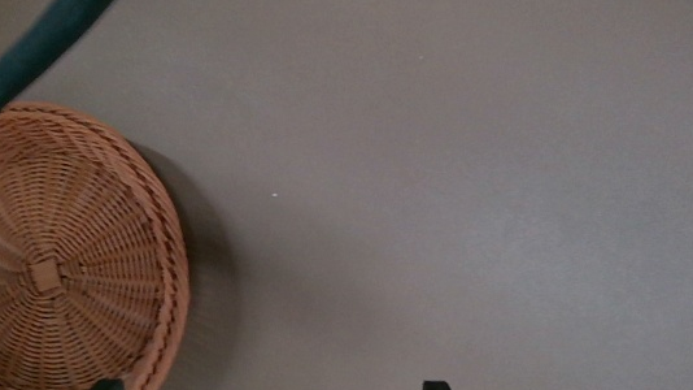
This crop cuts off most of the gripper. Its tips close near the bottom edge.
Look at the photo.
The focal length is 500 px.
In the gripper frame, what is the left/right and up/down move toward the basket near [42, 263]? left: 23.0 centimeters, then down: 2.9 centimeters
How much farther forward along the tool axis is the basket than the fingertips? approx. 28.4 centimeters
